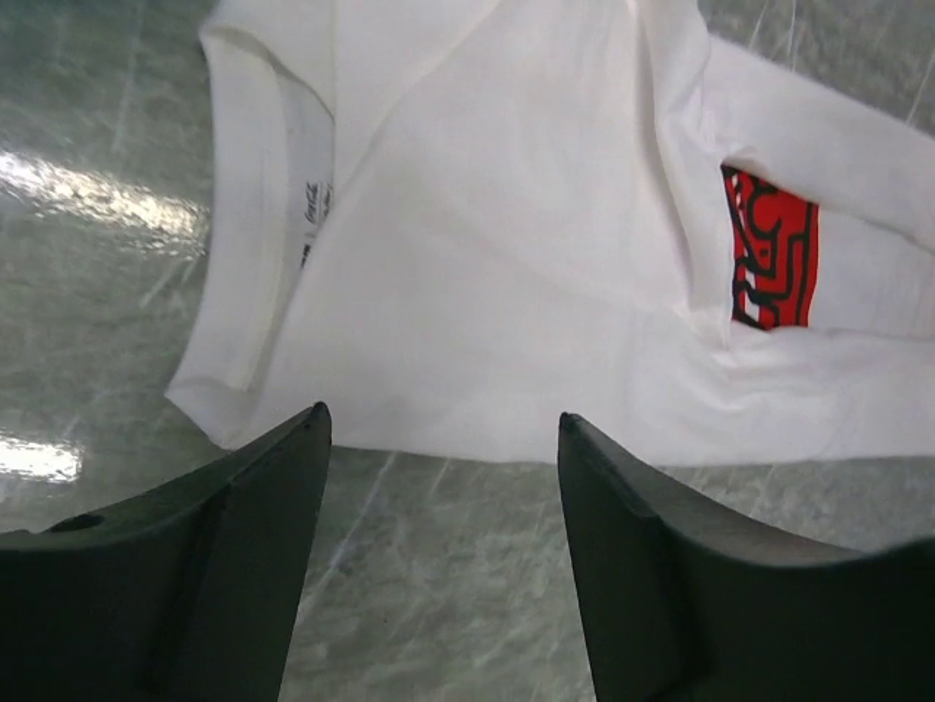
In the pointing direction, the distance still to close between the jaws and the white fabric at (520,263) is 148 mm.
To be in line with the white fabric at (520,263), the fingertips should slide 33 mm right.
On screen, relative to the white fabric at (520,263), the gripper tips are lower.
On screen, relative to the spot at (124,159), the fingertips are lower.
